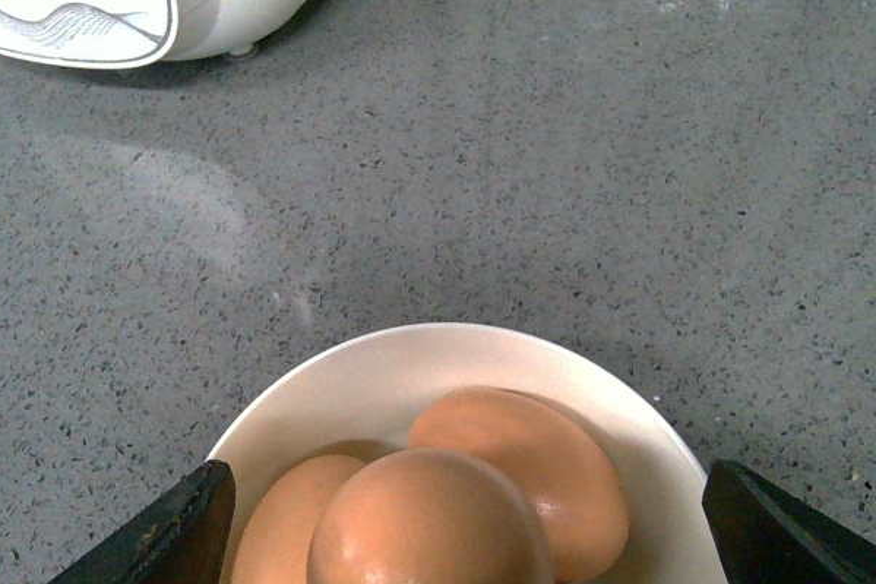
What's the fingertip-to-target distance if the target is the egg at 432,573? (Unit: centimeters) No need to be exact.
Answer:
2
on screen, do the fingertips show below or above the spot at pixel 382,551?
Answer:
above
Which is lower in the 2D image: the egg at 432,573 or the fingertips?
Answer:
the egg at 432,573
